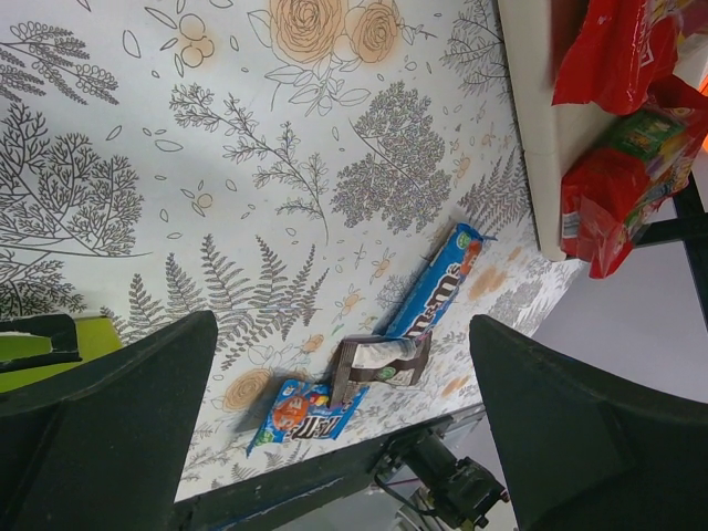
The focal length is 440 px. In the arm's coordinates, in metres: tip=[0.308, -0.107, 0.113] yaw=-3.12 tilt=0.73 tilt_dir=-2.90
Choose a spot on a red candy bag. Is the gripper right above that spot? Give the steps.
Red candy bag: pixel (631, 41)
Spot straight below the gripper: (210, 205)
Gap right in the picture: about 0.214 m
Gap up in the picture: about 0.052 m
Picture right, in the arm's axes = (cos(yaw), sin(yaw)) = (cos(-3.12), sin(-3.12)) = (-1.000, -0.022)
Picture up, in the arm's axes = (-sin(yaw), cos(yaw)) = (0.022, -1.000)
Move = gap right * picture right + gap up * picture up = 0.214 * (-1.000, -0.022) + 0.052 * (0.022, -1.000) = (-0.213, -0.057) m
New position = tip + move = (0.308, -0.107) + (-0.213, -0.057) = (0.095, -0.164) m
Distance to move = sqrt((-0.213)^2 + (-0.057)^2) = 0.220 m
Lined up (within 0.02 m)? 0.220 >= 0.02, so no
